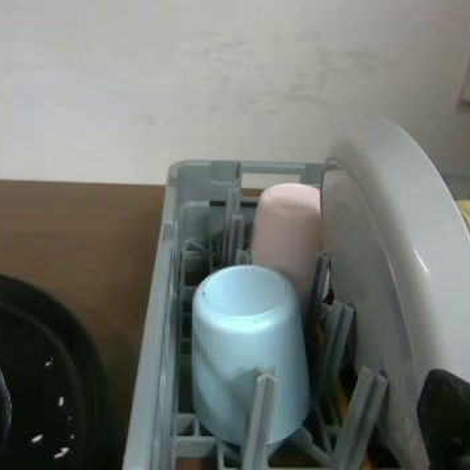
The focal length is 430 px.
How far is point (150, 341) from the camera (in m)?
0.199
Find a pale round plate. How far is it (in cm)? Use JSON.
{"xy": [407, 274], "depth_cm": 14.3}
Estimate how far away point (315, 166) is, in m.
0.430
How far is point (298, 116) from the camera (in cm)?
58.1
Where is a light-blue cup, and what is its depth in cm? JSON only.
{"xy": [247, 337], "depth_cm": 20.9}
